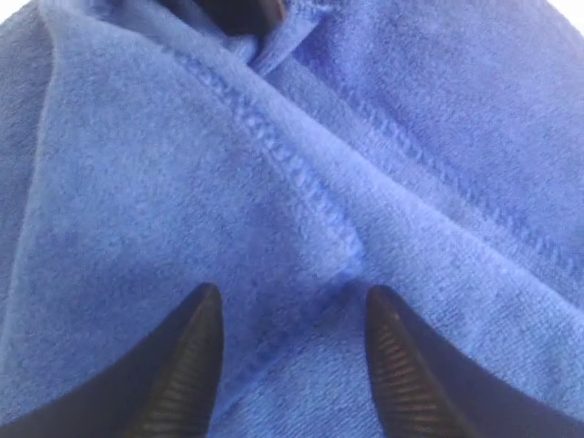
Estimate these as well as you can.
camera-to-surface at (505, 156) minus camera-to-surface at (415, 393) in inches? Digits only.
2.1
Estimate the real-world distance between the surface at (190, 216) and the surface at (115, 256). [inches] Digits only.
1.0
Tell me how far into the scene the surface at (213, 103) sits, measured from the camera. [inches] Digits only.
5.1
Please tell me the depth of the surface at (115, 256) as seen from the camera. [inches] Digits only.
5.2
Checking: how far is the surface at (379, 69) from the surface at (213, 103) in inches? Digits only.
2.1
Guess how far the surface at (379, 69) is from the lens. [inches] Digits only.
5.6
Depth to the surface at (190, 216), please. [inches] Digits only.
5.2
